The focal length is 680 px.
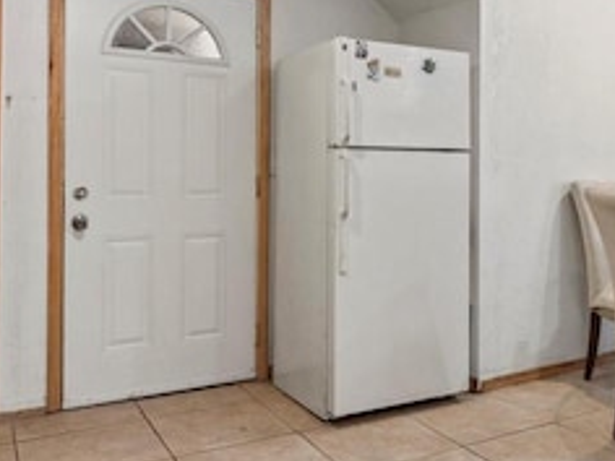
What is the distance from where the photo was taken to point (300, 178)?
10.8ft

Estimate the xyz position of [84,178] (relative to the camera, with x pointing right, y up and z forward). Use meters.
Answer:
(-0.98, 0.25, 3.40)

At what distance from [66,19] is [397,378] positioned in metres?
2.22

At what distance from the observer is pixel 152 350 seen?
3561 millimetres

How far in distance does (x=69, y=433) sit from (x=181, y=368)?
621 mm

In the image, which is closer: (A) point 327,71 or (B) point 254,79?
(A) point 327,71

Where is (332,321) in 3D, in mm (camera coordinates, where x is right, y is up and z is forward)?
(140, -389, 3017)

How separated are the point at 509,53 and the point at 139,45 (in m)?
1.83

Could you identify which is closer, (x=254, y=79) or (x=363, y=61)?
(x=363, y=61)

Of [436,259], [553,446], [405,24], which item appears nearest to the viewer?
[553,446]

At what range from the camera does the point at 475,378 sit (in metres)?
3.38

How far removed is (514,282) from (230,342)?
4.96 ft

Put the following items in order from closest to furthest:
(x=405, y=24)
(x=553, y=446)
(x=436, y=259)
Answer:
1. (x=553, y=446)
2. (x=436, y=259)
3. (x=405, y=24)

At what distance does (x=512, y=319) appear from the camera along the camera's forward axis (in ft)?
11.3

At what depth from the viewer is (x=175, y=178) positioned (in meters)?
3.56

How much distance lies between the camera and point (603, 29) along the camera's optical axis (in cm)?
360

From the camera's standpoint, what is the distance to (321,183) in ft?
10.1

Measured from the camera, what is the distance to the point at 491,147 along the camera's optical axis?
10.9 ft

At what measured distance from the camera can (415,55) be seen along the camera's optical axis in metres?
3.06

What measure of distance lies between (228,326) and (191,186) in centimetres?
75

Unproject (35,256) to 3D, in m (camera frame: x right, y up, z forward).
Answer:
(-1.16, -0.10, 3.33)

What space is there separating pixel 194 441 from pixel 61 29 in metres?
1.91

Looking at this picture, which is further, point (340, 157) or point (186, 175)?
point (186, 175)
